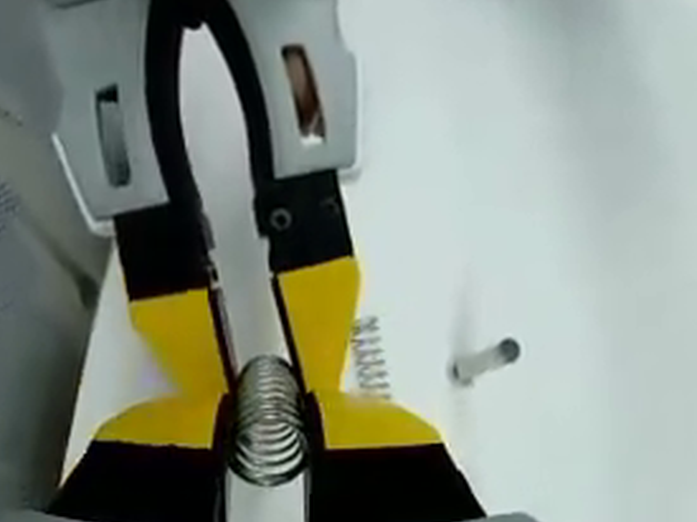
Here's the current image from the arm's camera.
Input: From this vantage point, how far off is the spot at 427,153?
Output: 0.337 m
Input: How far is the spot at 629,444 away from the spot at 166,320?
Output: 0.288 m
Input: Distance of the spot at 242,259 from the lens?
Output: 0.291 m
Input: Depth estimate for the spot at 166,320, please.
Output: 0.130 m
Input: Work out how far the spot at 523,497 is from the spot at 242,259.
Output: 0.207 m
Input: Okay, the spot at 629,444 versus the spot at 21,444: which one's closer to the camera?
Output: The spot at 21,444
